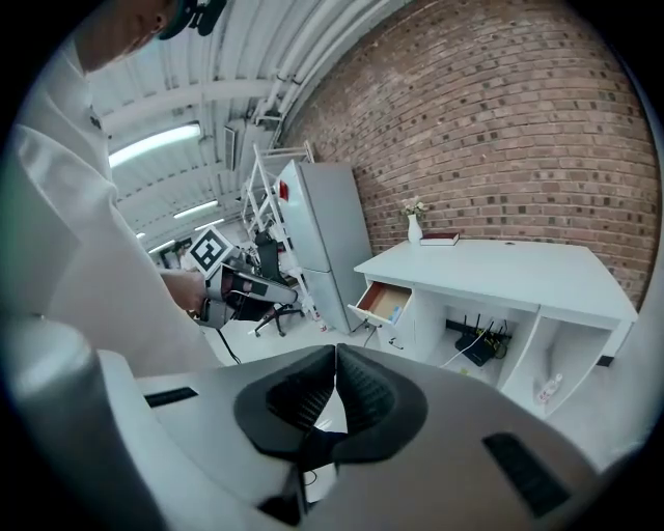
Kindly provide the distance between the point at (231, 330) and the point at (367, 127). In feet, please. Return JSON.
Answer: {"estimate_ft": 10.7}
Verify: the point at (246, 329) has smaller depth from the camera than the drawer located at (385, 301). Return JSON.
Answer: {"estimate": false}
From the camera, how far is the point at (461, 302) (feet)? Return JSON.
Answer: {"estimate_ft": 3.1}
So how far away from us is the point at (413, 184) in this picture (feet)? Return JSON.
Answer: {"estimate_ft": 3.4}
Where along the depth axis is the point at (346, 217), counting from the camera (feet)? Return JSON.
Answer: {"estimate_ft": 4.5}
The point at (231, 330) and the point at (367, 127): which is further from the camera? Return JSON.
Answer: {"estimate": "point at (231, 330)"}
